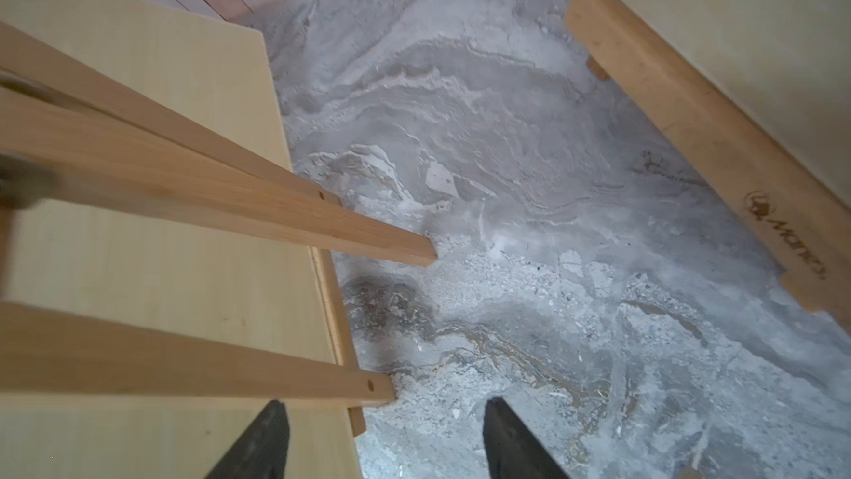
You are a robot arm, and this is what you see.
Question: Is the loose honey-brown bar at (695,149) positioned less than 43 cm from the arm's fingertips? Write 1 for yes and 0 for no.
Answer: 1

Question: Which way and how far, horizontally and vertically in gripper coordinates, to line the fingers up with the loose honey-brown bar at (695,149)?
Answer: right: 14.2 cm and up: 5.3 cm

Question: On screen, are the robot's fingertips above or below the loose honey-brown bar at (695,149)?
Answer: below

